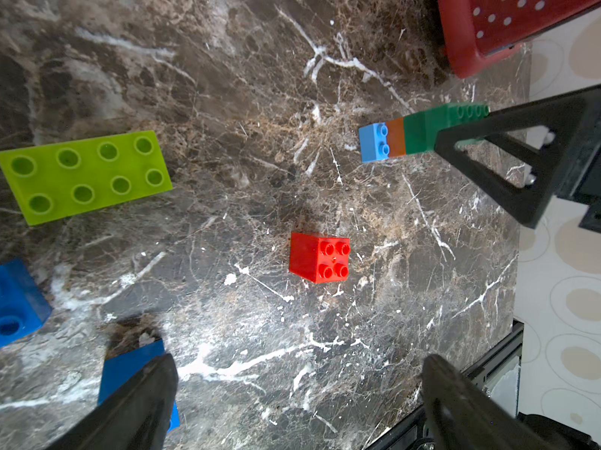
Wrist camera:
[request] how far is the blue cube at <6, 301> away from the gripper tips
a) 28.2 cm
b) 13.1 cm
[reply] b
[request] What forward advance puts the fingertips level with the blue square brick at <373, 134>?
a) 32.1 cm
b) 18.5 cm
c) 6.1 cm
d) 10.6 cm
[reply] b
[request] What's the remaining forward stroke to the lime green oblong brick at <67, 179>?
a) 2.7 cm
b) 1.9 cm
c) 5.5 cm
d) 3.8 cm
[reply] c
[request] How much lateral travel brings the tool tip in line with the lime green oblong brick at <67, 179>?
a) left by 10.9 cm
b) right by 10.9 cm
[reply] a
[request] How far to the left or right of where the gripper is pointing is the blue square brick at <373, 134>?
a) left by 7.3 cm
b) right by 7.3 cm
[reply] b
